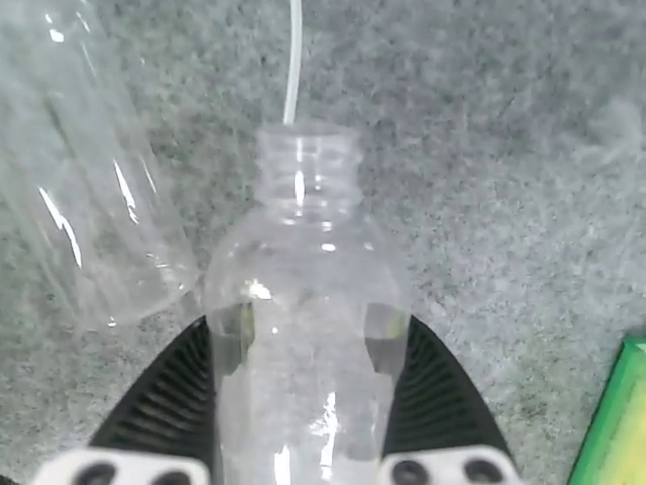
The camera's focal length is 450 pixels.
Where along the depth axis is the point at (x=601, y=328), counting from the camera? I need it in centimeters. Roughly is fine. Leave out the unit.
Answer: 20
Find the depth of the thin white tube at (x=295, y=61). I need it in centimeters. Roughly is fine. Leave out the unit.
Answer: 15
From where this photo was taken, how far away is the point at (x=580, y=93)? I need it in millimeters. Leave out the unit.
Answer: 161
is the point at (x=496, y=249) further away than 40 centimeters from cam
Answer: Nope.
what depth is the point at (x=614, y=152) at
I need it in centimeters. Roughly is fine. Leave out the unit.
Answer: 17
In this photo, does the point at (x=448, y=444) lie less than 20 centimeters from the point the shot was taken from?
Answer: Yep.
